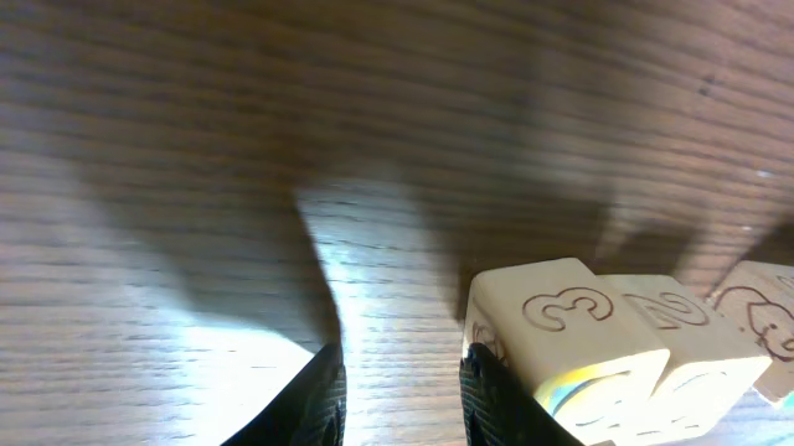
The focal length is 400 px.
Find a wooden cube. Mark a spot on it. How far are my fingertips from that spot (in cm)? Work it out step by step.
Where the fingertips would meet: at (395, 366), depth ≈ 9.5 cm
Wooden cube: at (550, 316), depth ≈ 8.3 cm
Forward = object depth - fingertip depth = 8.3 - 9.5 = -1.2 cm
Right of the fingertips ≈ 3.2 cm
Down from the fingertips ≈ -1.5 cm
Straight-line distance = √(forward² + right² + down²) = √((-1.2)² + 3.2² + (-1.5)²) = 3.7 cm
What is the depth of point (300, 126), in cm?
6.7
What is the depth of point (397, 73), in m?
0.07
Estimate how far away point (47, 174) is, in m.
0.06
